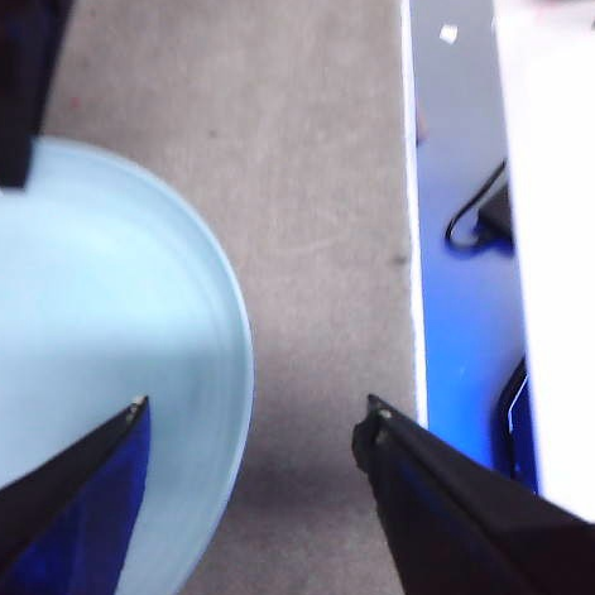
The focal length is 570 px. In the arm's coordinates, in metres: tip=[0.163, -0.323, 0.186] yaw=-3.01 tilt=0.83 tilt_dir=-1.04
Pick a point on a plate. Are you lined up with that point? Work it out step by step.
Plate: at (8, 375)
Going straight down, the gripper lands at: (398, 480)
Gap right in the picture: about -0.115 m
Gap up in the picture: about 0.030 m
Picture right, in the arm's axes = (cos(yaw), sin(yaw)) = (cos(-3.01), sin(-3.01)) = (-0.991, -0.131)
Picture up, in the arm's axes = (-sin(yaw), cos(yaw)) = (0.131, -0.991)
Move = gap right * picture right + gap up * picture up = -0.115 * (-0.991, -0.131) + 0.030 * (0.131, -0.991) = (0.118, -0.015) m
New position = tip + move = (0.163, -0.323) + (0.118, -0.015) = (0.281, -0.338) m
Distance to move = sqrt(0.118^2 + (-0.015)^2) = 0.119 m
Lined up (within 0.02 m)? 0.119 >= 0.02, so no
